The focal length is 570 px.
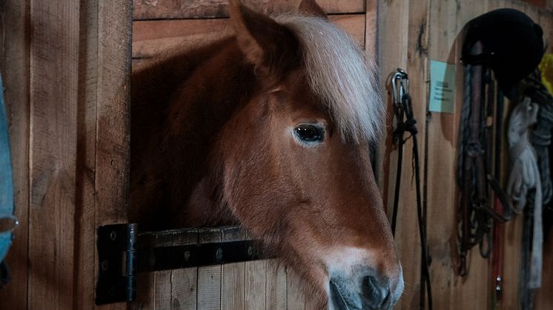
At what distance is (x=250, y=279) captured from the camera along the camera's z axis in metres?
1.38

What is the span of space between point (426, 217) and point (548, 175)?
1009 millimetres

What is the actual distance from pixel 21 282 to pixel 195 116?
0.75m

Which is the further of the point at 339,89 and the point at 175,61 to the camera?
the point at 175,61

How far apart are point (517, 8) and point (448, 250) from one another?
1.32 meters

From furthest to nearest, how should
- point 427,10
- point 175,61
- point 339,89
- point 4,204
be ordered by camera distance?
point 427,10 > point 175,61 > point 339,89 > point 4,204

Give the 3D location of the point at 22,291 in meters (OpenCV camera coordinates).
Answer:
(-0.39, 0.21, 0.87)

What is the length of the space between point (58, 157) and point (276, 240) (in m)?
0.62

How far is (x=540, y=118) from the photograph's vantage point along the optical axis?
284 cm

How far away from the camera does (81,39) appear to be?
3.17ft

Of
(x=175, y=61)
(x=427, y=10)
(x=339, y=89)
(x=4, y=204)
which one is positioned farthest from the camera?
(x=427, y=10)

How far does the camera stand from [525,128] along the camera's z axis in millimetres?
2799

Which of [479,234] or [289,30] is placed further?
[479,234]

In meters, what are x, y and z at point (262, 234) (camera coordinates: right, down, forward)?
(-0.04, 0.19, 1.38)

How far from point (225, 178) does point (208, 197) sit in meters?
0.08

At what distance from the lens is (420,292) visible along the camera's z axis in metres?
2.24

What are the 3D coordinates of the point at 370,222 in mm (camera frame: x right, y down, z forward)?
(208, 150, 1256)

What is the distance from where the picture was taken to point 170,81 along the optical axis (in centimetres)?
175

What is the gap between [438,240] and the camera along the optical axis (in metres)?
2.37

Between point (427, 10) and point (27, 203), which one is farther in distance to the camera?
point (427, 10)

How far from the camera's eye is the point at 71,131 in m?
0.94

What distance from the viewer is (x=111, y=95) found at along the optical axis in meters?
1.01

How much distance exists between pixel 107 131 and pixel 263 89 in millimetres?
515
